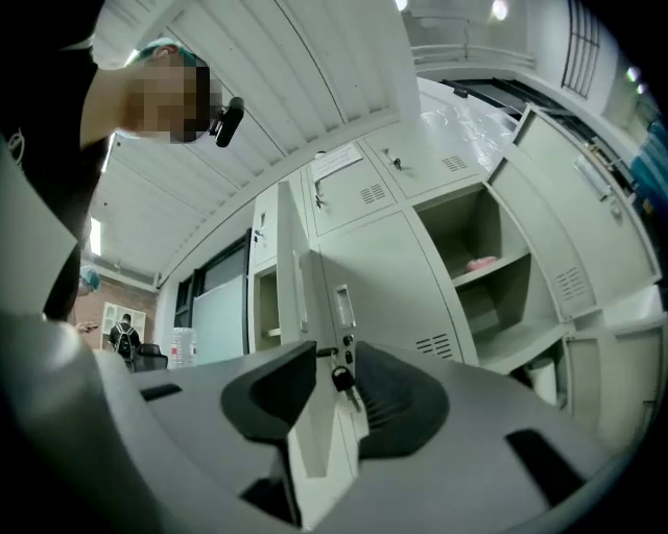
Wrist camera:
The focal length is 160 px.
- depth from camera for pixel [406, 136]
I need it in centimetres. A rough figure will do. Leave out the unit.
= 49
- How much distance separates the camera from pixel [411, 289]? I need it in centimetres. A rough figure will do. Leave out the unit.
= 33
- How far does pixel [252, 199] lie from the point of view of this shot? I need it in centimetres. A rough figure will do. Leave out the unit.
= 163
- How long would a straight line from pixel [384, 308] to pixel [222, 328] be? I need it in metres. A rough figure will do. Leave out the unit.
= 2.21
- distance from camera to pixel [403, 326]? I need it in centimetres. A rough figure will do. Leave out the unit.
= 31
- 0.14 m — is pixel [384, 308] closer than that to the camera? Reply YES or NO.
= NO
